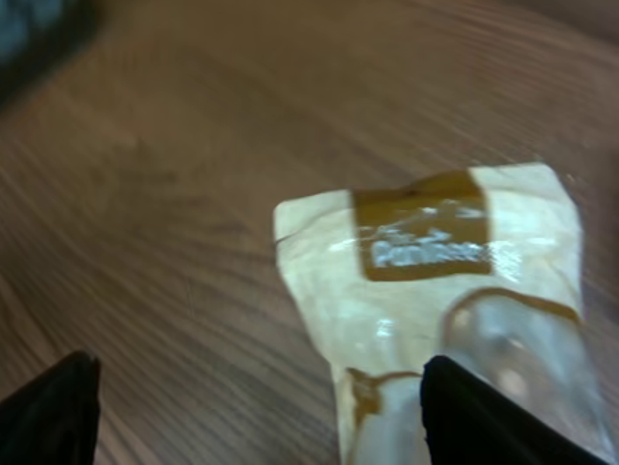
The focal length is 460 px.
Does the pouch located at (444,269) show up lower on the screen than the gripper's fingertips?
no
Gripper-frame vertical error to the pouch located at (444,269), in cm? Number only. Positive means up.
-5.5
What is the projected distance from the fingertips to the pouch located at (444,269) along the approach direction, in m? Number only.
0.131
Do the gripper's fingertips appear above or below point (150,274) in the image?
below
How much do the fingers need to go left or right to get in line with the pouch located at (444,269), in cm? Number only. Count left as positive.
-8.9
